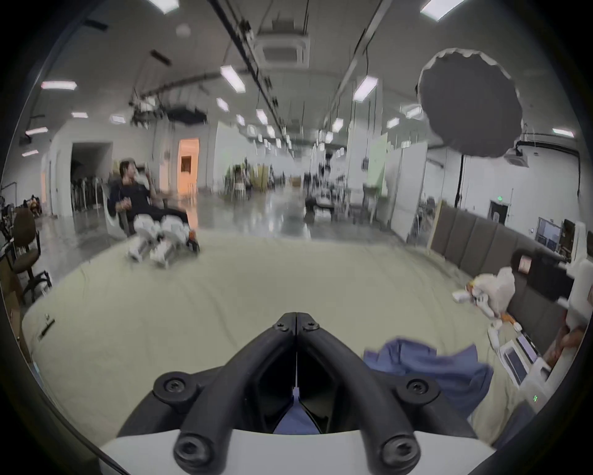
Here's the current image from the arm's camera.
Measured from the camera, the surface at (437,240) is 96.8 cm away.
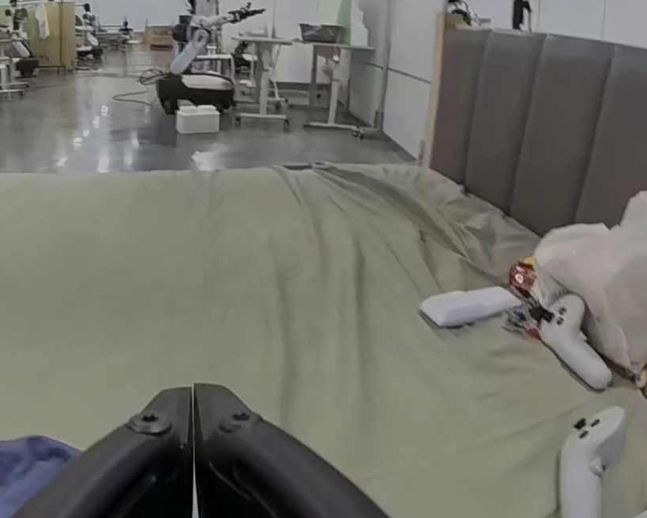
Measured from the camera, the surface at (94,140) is 293.7 cm away.
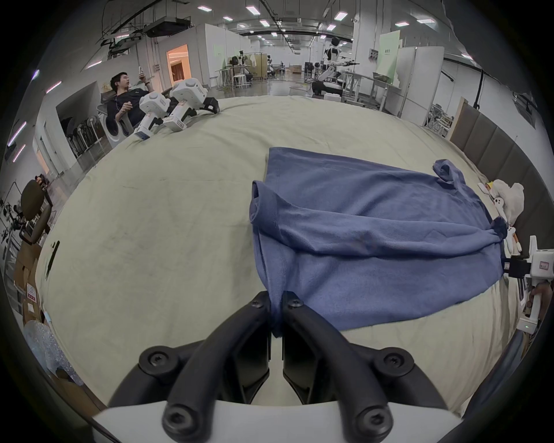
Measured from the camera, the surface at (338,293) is 13.9 cm away.
